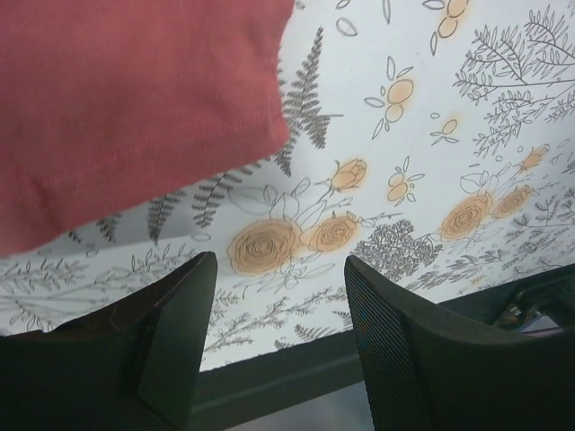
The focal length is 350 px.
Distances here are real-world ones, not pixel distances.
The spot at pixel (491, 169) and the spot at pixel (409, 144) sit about 8 centimeters from each other.
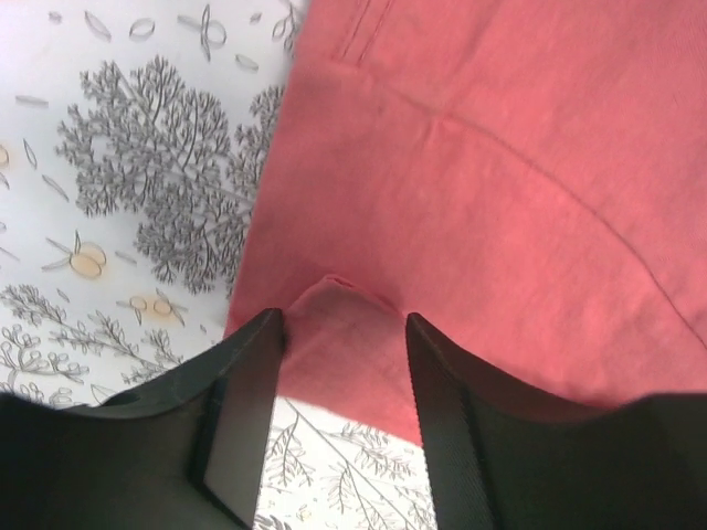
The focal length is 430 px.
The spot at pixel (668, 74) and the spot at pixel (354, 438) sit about 18 centimeters from each other.
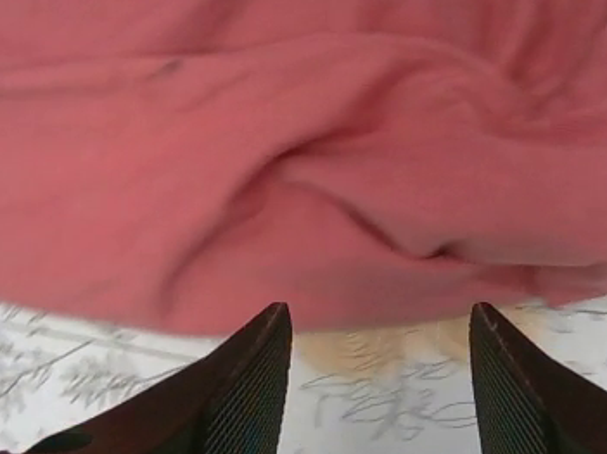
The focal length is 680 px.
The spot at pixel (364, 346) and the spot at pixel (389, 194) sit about 6 centimeters from each other.
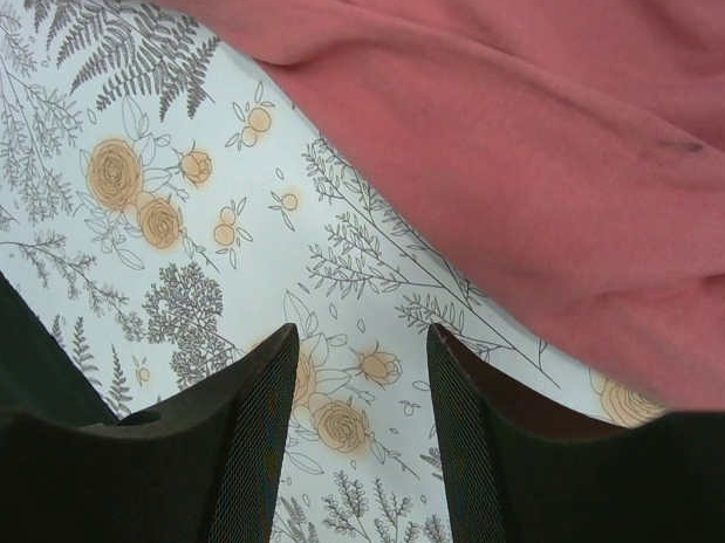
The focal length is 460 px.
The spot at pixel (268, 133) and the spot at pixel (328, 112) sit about 3 centimeters from each other.
